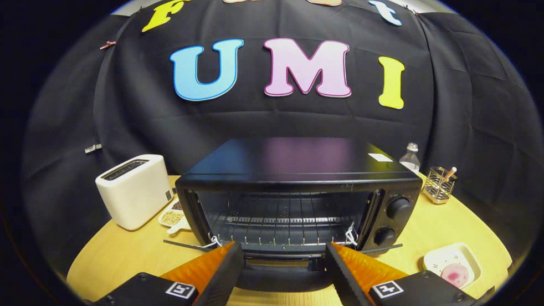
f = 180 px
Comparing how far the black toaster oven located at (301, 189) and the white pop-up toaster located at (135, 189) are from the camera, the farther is the white pop-up toaster.
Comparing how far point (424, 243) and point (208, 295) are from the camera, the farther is point (424, 243).
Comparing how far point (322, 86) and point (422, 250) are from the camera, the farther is point (322, 86).
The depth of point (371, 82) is 26.4in.
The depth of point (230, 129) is 29.3in.
